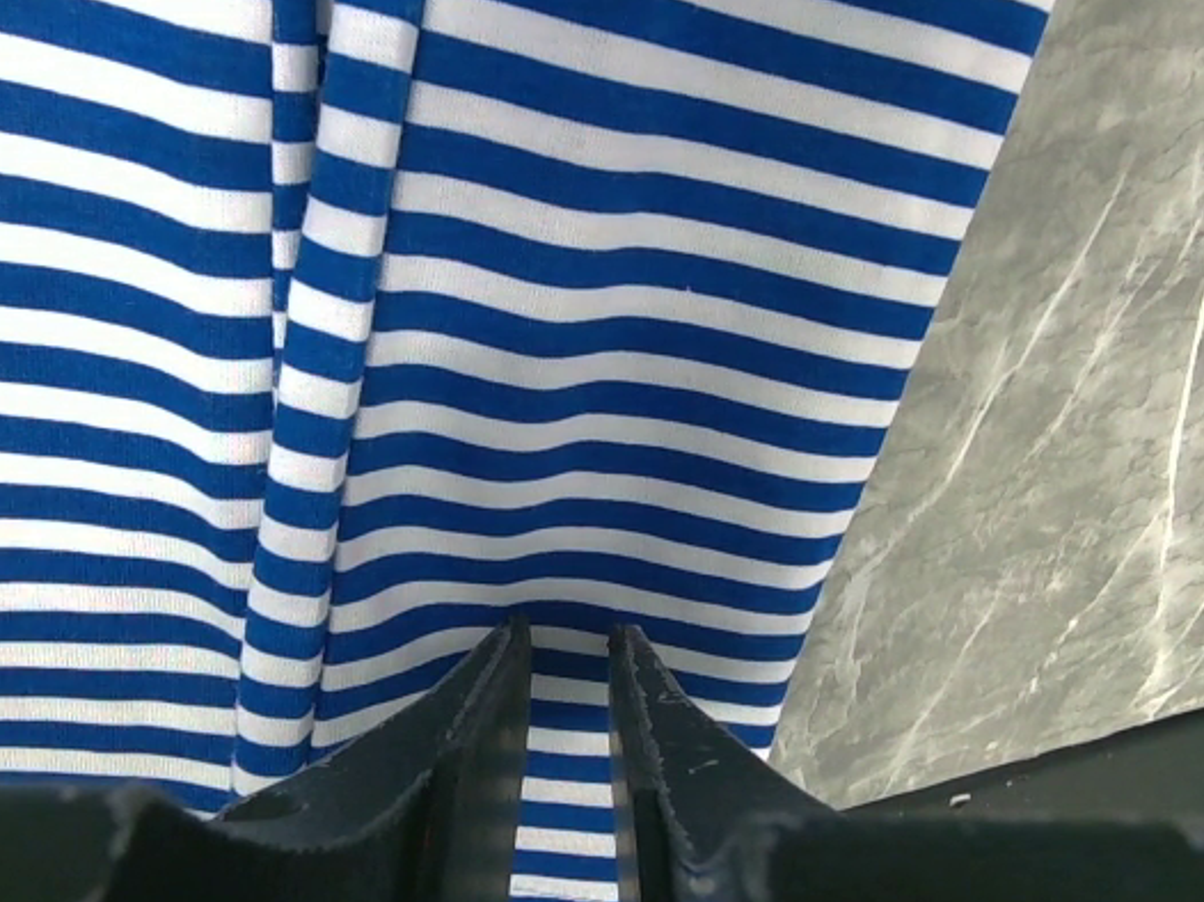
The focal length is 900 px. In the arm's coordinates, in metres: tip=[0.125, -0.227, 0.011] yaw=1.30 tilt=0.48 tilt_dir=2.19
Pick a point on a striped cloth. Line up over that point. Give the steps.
Striped cloth: pixel (326, 333)
Going straight down, the gripper lands at: (565, 641)
Gap right in the image ≈ -0.031 m
Gap up in the image ≈ 0.056 m
Image right, in the arm's axes = (cos(yaw), sin(yaw)) = (cos(1.30), sin(1.30)) = (0.267, 0.964)
Image up, in the arm's axes = (-sin(yaw), cos(yaw)) = (-0.964, 0.267)
Move = gap right · image right + gap up · image up = -0.031 · (0.267, 0.964) + 0.056 · (-0.964, 0.267) = (-0.062, -0.015) m
New position = tip + move = (0.125, -0.227) + (-0.062, -0.015) = (0.063, -0.242) m
Length of the move = √((-0.062)² + (-0.015)²) = 0.064 m
Lined up to begin with (within 0.02 m)? 0.064 ≥ 0.02, so no
